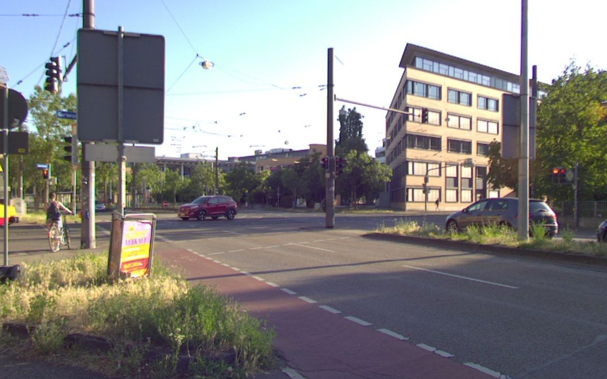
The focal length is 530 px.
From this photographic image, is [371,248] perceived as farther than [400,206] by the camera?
No

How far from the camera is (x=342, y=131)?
7795 centimetres

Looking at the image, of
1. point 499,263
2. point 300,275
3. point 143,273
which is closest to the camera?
point 143,273

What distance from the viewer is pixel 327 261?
458 inches

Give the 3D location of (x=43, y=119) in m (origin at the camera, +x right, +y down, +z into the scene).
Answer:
(-21.24, -5.51, 42.58)

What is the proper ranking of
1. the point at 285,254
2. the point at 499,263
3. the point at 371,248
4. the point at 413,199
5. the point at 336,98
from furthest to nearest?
the point at 413,199, the point at 336,98, the point at 371,248, the point at 285,254, the point at 499,263

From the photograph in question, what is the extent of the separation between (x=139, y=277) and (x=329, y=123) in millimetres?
17149

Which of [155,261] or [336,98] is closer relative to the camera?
[155,261]

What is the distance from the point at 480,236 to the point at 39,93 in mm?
40504

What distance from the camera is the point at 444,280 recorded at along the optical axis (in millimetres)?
8789

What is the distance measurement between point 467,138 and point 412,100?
13243 mm

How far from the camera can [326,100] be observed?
24060mm

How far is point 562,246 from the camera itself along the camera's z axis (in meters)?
11.7

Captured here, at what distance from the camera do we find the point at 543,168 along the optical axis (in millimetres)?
32897

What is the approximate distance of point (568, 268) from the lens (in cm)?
979

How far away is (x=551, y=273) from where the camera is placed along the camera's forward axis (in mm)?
9337

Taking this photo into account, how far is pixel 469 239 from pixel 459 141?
2644 inches

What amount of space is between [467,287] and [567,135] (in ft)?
87.9

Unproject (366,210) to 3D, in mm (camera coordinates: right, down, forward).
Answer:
(9311, 2999, 78107)

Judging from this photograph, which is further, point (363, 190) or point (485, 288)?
point (363, 190)

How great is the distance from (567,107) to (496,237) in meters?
20.9

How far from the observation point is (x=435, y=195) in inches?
2923

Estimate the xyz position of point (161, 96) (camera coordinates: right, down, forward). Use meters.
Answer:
(-2.15, -1.37, 7.96)
